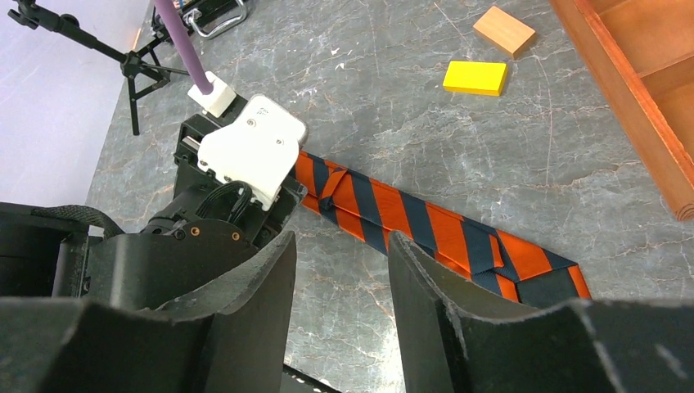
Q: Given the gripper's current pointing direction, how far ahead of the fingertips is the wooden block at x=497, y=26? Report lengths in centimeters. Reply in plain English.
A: 23.1 cm forward.
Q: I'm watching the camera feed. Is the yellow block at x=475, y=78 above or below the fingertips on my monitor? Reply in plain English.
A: The yellow block at x=475, y=78 appears above the fingertips in the image.
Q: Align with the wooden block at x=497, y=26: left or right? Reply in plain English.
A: Looks like right.
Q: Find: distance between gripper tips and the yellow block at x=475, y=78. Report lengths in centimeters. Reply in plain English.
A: I'd put it at 23.2 cm.
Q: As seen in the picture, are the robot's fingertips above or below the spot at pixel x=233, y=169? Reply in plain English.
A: In the picture, the robot's fingertips are below the spot at pixel x=233, y=169.
